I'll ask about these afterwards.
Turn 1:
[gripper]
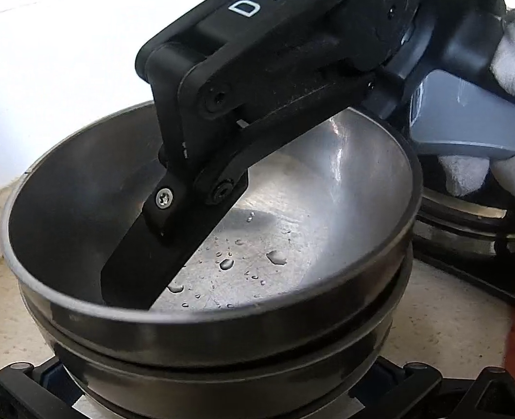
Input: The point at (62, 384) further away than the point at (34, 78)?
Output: No.
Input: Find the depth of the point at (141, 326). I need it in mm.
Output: I'd say 57 mm.
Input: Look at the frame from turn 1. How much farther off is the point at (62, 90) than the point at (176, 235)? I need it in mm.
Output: The point at (62, 90) is 144 mm farther back.
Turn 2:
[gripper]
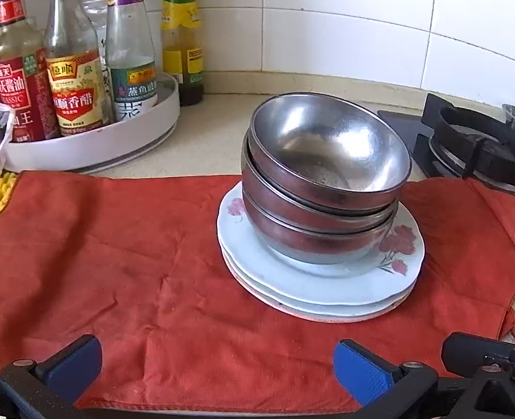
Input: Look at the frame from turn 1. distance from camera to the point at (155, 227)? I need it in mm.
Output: Estimated at 109 mm.
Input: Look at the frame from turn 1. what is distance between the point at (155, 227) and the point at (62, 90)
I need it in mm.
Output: They're about 218 mm apart.
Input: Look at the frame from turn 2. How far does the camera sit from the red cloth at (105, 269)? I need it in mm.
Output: Estimated at 283 mm.
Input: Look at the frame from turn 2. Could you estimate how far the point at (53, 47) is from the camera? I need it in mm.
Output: About 321 mm from the camera.
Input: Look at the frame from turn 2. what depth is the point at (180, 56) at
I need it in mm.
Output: Maybe 542 mm.
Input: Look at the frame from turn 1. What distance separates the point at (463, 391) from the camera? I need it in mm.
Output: 75 mm from the camera.
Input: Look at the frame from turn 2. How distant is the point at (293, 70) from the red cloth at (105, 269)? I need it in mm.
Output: Roughly 518 mm in a straight line.
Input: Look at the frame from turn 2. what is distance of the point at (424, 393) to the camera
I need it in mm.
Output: It's 74 mm away.
